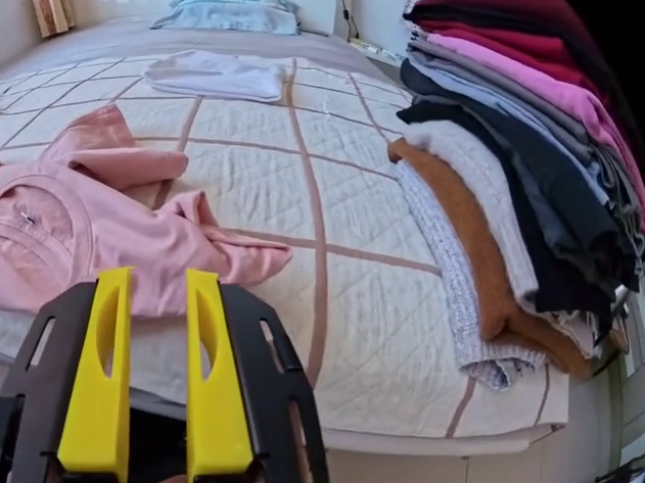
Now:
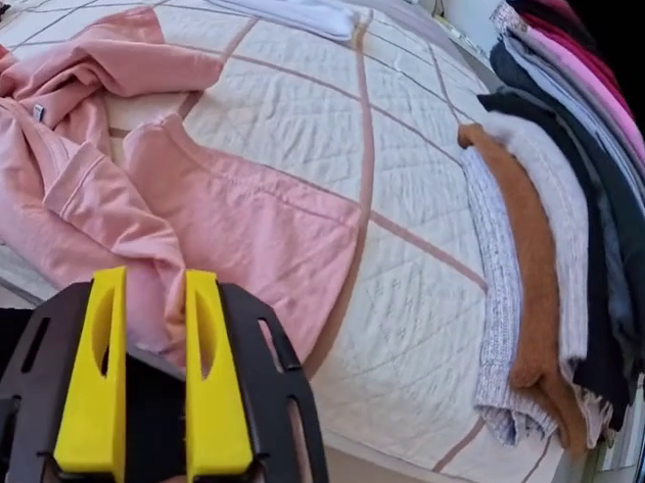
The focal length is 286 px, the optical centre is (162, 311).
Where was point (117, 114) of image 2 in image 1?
hidden
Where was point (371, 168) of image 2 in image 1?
[319, 209]
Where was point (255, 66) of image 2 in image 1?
[208, 145]
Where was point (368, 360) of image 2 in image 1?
[357, 360]
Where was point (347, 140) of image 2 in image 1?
[295, 192]
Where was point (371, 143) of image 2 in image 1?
[315, 188]
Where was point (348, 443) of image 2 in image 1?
[356, 438]
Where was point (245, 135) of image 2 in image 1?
[215, 208]
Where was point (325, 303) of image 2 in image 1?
[308, 325]
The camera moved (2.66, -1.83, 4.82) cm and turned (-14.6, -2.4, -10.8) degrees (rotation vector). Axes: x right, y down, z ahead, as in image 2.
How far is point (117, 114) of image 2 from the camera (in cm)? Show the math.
Same point in image 1: hidden, so can't triangulate
Depth ≈ 27.3 cm
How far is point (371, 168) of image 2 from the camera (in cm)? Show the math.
Same point in image 1: (319, 209)
Lens distortion: too large to triangulate
Depth ≈ 23.3 cm
